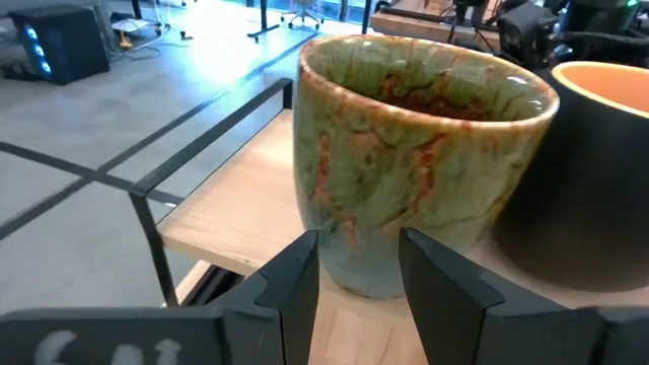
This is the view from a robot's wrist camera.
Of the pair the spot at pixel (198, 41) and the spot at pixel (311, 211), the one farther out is the spot at pixel (198, 41).
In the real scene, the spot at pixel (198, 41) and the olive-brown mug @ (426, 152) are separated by three hundred ninety-eight centimetres, point to point.
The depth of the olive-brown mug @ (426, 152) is nine centimetres.
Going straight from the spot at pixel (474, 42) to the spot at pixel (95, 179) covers one hundred ninety centimetres.
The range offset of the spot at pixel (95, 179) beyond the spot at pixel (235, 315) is one hundred sixty-two centimetres.
